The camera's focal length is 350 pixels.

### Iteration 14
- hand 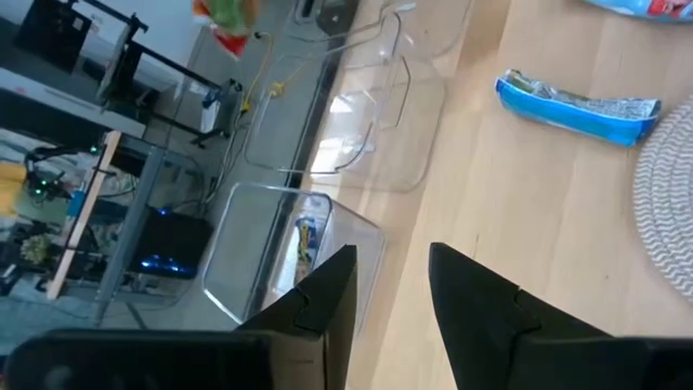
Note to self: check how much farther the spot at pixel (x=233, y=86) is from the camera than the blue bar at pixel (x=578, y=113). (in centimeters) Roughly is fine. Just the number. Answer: 316
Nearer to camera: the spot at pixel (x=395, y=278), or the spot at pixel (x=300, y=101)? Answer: spot at pixel (x=395, y=278)
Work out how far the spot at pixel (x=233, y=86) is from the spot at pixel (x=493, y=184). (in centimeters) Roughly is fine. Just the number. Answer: 353

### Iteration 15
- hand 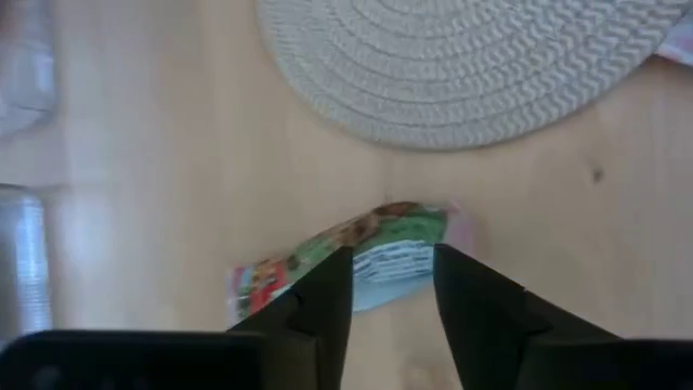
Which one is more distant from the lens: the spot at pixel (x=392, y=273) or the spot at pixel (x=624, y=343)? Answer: spot at pixel (x=392, y=273)
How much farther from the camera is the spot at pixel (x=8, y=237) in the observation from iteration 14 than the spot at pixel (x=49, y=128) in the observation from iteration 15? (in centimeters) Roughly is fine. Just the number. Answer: 263
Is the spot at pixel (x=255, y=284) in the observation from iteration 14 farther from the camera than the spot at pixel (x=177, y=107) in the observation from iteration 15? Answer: yes
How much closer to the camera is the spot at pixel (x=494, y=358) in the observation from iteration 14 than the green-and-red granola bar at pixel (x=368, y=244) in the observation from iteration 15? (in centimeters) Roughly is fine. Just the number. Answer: 8
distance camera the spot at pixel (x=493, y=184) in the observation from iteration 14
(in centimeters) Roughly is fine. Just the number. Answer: 33
